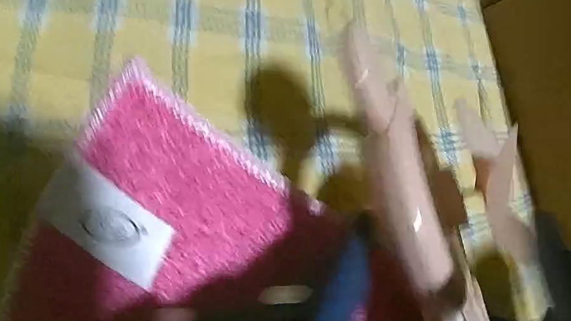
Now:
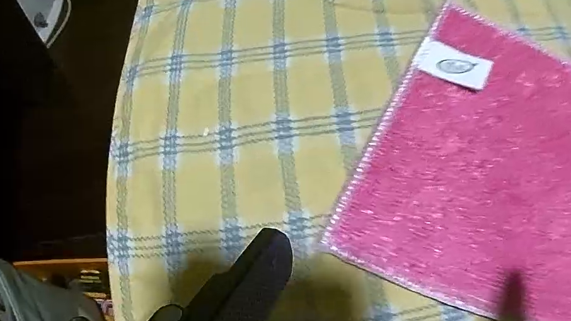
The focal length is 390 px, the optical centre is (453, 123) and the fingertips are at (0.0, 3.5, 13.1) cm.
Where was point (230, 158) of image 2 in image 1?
out of view
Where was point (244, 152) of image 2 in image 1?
out of view
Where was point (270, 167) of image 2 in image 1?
out of view
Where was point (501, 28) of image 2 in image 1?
[215, 133]
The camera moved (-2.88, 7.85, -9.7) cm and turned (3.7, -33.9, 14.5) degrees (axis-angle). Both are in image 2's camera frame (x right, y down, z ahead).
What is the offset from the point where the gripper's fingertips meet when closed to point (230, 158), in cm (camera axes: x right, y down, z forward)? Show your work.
Same point in image 1: out of view, so can't triangulate
Estimated depth ≈ 15.3 cm
Right of the camera ≈ -9.9 cm
Down from the camera ≈ 1.6 cm
Offset = (right, down, depth) - fingertips = (-9.9, 1.6, 15.3) - (0.0, 3.5, 13.1) = (-9.9, -1.9, 2.2) cm
Would the fingertips close on that exact spot? no
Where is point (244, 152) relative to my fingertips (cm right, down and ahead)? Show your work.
Same point in image 1: out of view, so can't triangulate
Estimated depth ≈ 15.6 cm
Right of the camera ≈ -9.3 cm
Down from the camera ≈ 1.3 cm
Offset = (right, down, depth) - fingertips = (-9.3, 1.3, 15.6) - (0.0, 3.5, 13.1) = (-9.3, -2.2, 2.5) cm
Would the fingertips close on that exact spot? no
